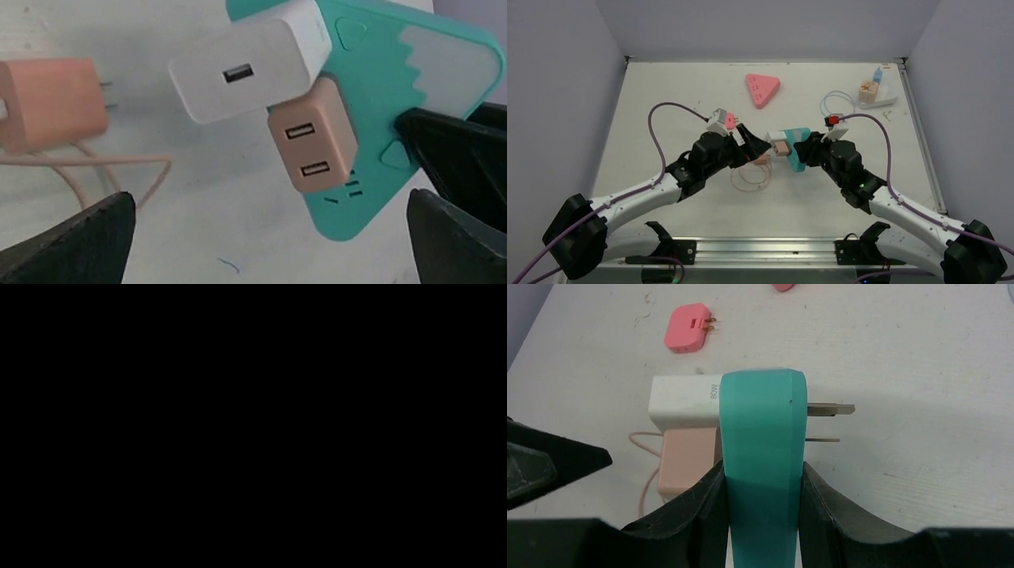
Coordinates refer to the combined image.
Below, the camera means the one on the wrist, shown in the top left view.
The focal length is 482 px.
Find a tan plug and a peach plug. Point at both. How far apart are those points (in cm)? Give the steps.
Tan plug: pixel (313, 138), depth ≈ 19.2 cm
Peach plug: pixel (38, 106), depth ≈ 21.6 cm
Offset across the image ≈ 12.4 cm
Depth offset = 21.6 − 19.2 = 2.4 cm
Distance = √(offset across the image² + depth offset²) = √(12.4² + 2.4²) = 12.6 cm
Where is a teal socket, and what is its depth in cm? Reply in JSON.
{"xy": [438, 67], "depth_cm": 21.6}
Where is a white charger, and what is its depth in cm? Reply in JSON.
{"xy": [247, 60], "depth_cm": 17.5}
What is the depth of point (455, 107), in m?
0.223
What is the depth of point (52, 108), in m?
0.221
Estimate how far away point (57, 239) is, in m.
0.103
